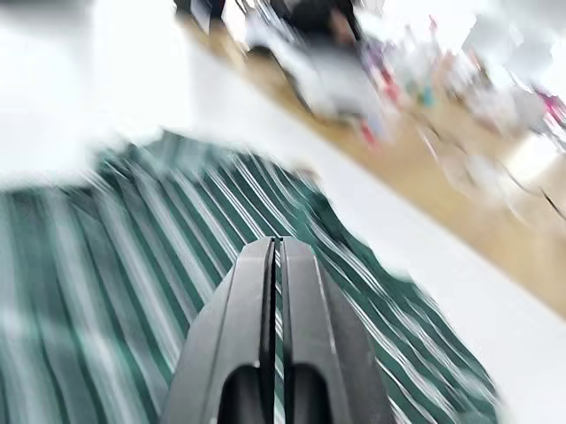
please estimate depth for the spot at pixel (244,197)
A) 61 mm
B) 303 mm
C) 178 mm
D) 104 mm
B)
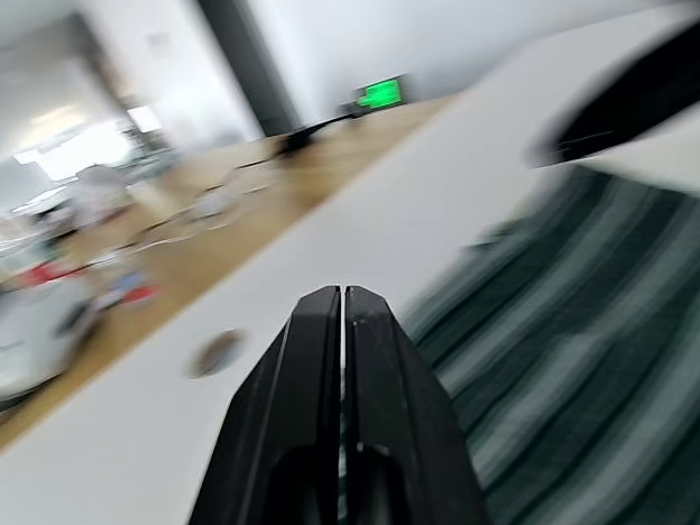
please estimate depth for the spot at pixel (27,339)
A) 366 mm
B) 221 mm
A)
